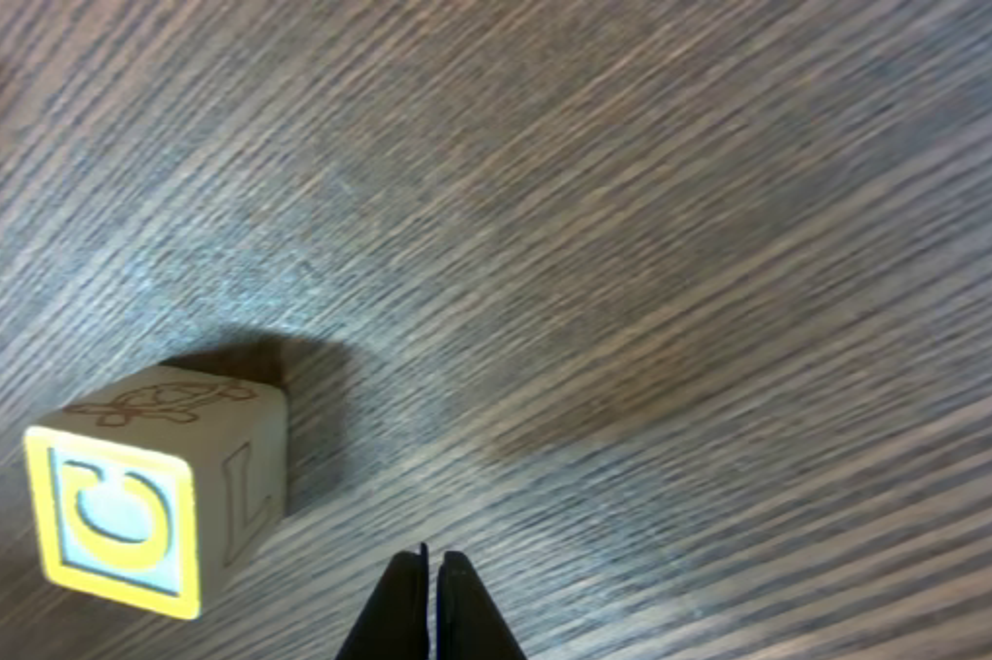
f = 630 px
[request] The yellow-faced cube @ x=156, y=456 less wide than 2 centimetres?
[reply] No
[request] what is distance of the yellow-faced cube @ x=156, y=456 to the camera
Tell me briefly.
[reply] The estimated depth of the yellow-faced cube @ x=156, y=456 from the camera is 9.0 centimetres.
